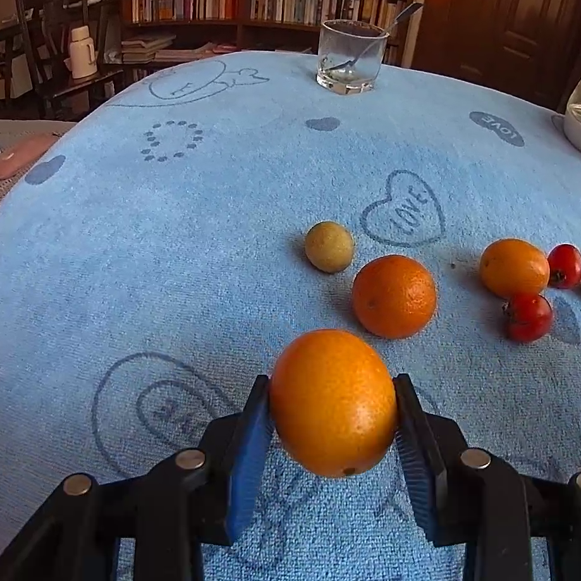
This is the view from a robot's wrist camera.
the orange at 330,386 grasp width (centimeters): 3.4
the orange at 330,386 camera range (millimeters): 98
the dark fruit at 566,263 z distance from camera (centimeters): 21.7
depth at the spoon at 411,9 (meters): 0.313
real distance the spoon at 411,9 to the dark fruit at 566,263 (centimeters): 28.8
